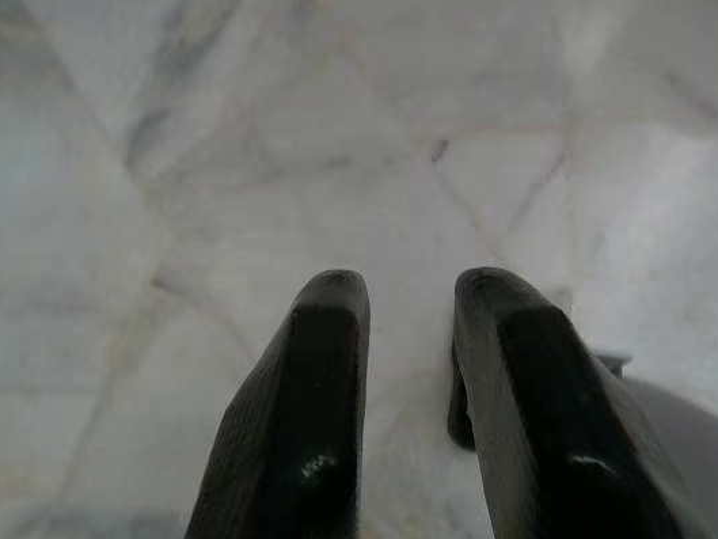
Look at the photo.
depth of pixel column 118, row 333
=> around 68.3 cm
does the camera sit more than 200 cm from pixel column 113, row 524
=> no
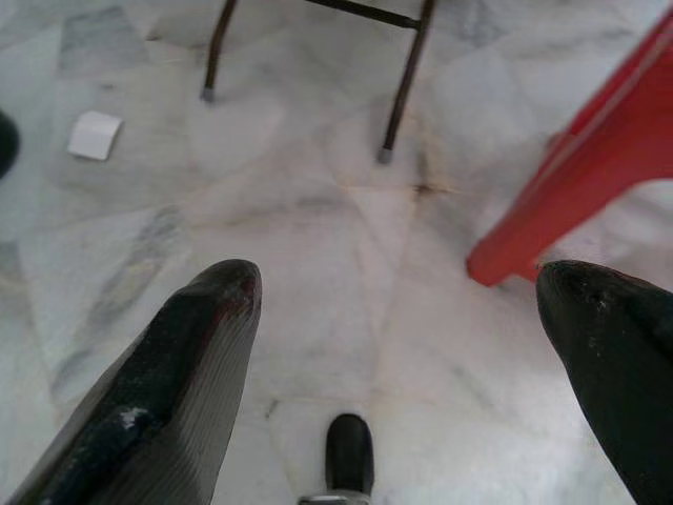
depth of pixel column 423, row 351
=> around 68.6 cm
does the camera sit more than 50 cm from pixel column 593, row 256
=> yes
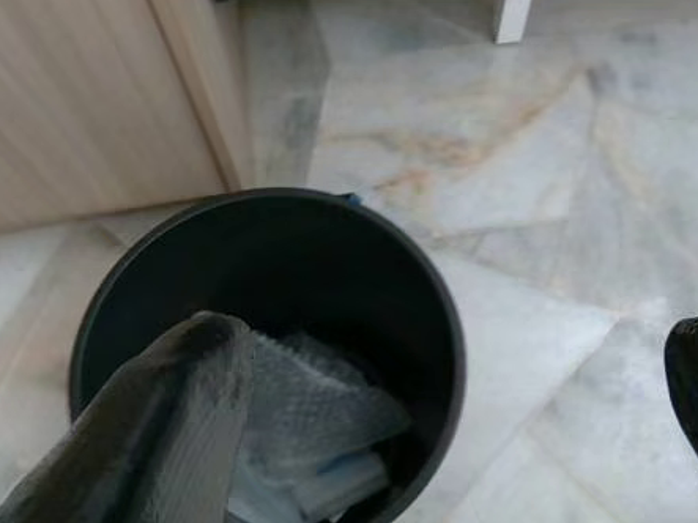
depth of pixel column 347, row 207
=> around 51.2 cm
does the camera sit more than 30 cm from pixel column 322, row 366
=> yes
